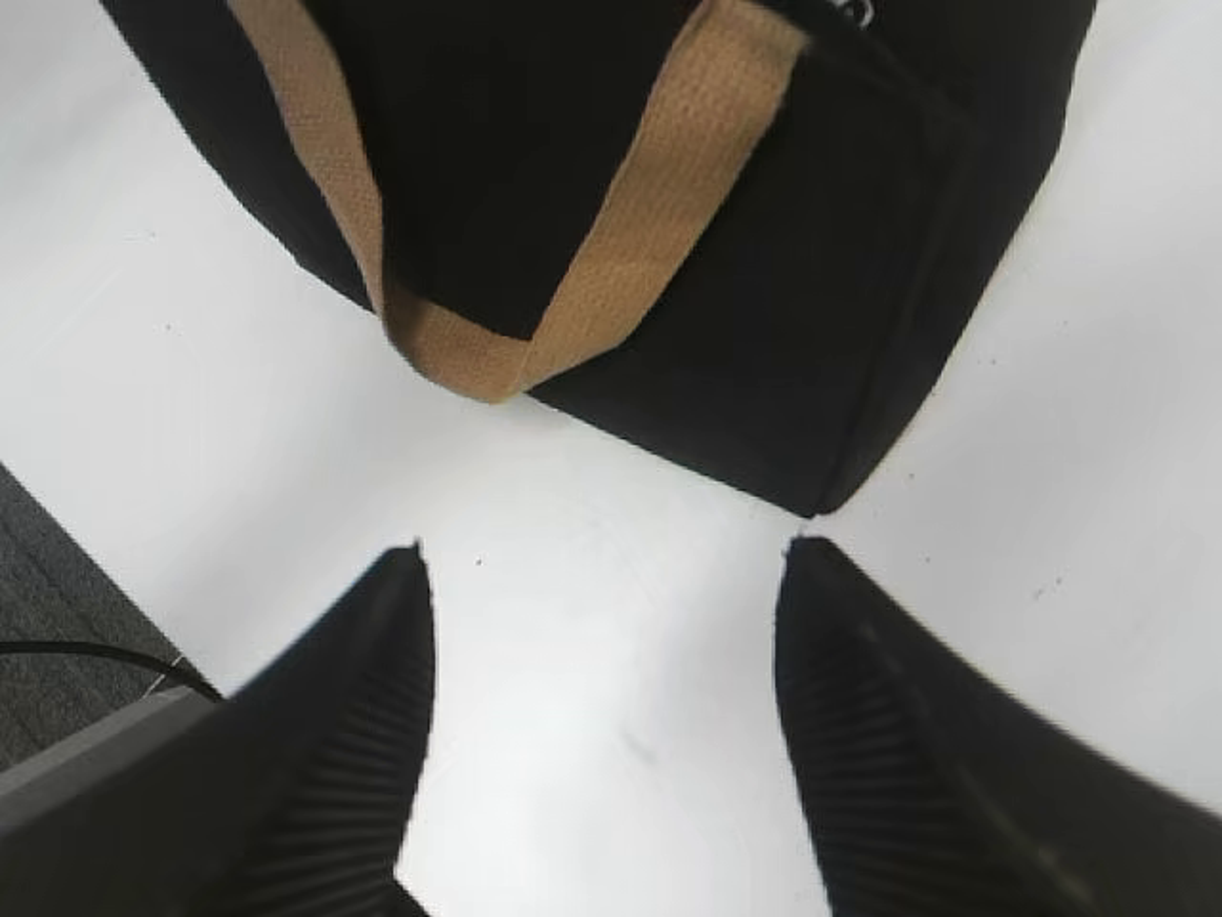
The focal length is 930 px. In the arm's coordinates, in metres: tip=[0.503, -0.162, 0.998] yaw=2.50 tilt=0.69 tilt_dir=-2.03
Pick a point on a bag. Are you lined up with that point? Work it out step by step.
Bag: at (631, 213)
Going straight down, the gripper lands at: (691, 648)
Error right in the picture ≈ -0.004 m
Error up in the picture ≈ 0.098 m
Picture right, in the arm's axes = (cos(yaw), sin(yaw)) = (cos(2.50), sin(2.50)) = (-0.801, 0.598)
Picture up, in the arm's axes = (-sin(yaw), cos(yaw)) = (-0.598, -0.801)
Move = error right × picture right + error up × picture up = -0.004 × (-0.801, 0.598) + 0.098 × (-0.598, -0.801) = (-0.055, -0.081) m
Goal = tip + move = (0.503, -0.162) + (-0.055, -0.081) = (0.448, -0.243) m
Distance to move = √((-0.055)² + (-0.081)²) = 0.098 m
Lined up (within 0.02 m)? 0.098 ≥ 0.02, so no
